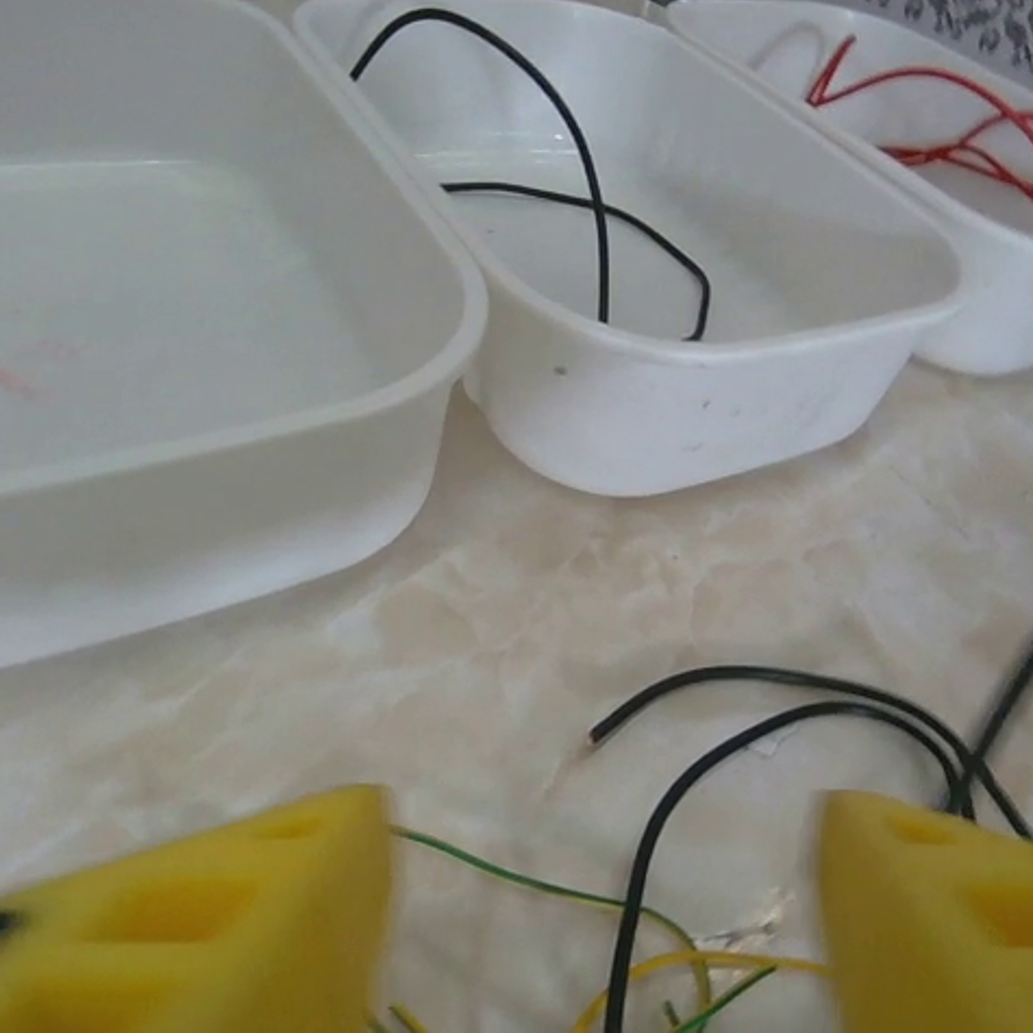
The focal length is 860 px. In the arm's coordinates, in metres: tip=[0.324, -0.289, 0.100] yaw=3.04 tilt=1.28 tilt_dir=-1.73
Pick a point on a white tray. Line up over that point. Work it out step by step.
White tray: at (203, 316)
Going straight down, the gripper lands: below the picture
Offset right in the picture ≈ -0.114 m
Offset up in the picture ≈ 0.194 m
Picture right, in the arm's axes = (cos(yaw), sin(yaw)) = (cos(3.04), sin(3.04)) = (-0.995, 0.101)
Picture up, in the arm's axes = (-sin(yaw), cos(yaw)) = (-0.101, -0.995)
Move = offset right · picture right + offset up · picture up = -0.114 · (-0.995, 0.101) + 0.194 · (-0.101, -0.995) = (0.094, -0.205) m
Target = tip + move = (0.324, -0.289) + (0.094, -0.205) = (0.418, -0.494) m
Distance to move = √(0.094² + (-0.205)²) = 0.226 m
Lined up already (within 0.02 m)? 0.226 ≥ 0.02, so no
